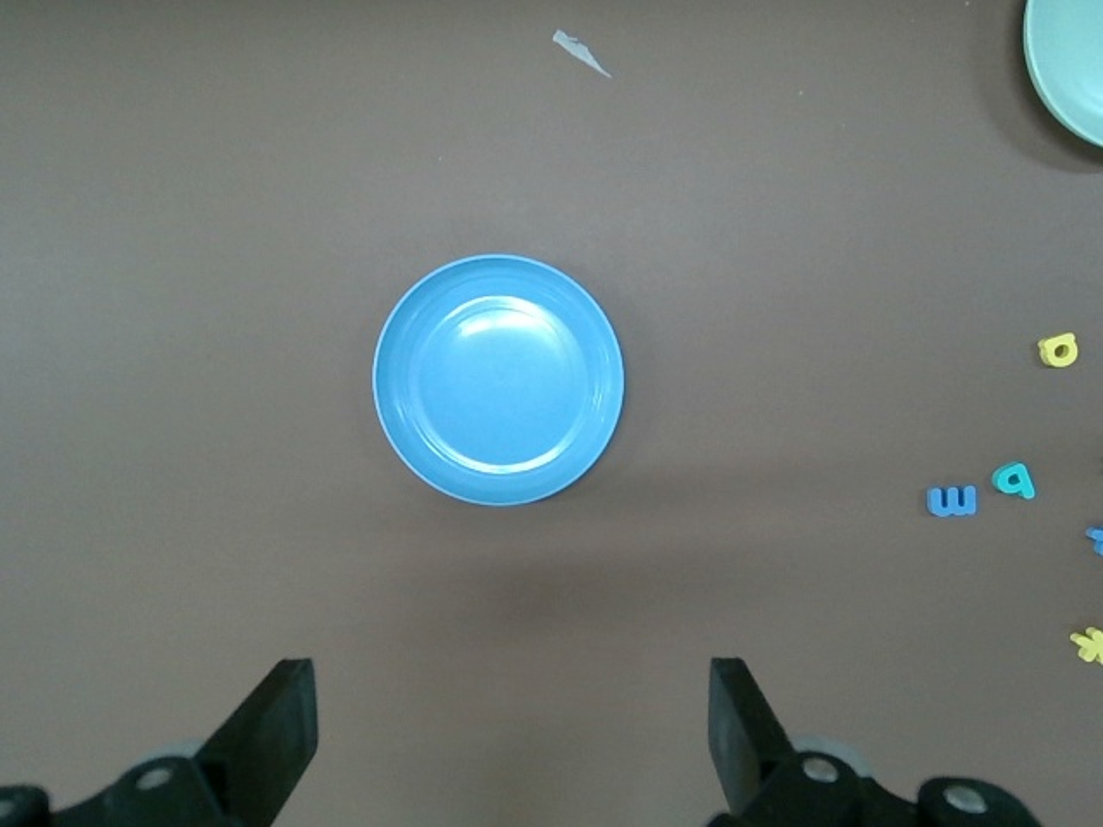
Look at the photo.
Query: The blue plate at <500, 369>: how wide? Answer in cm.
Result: Maybe 19.6 cm.
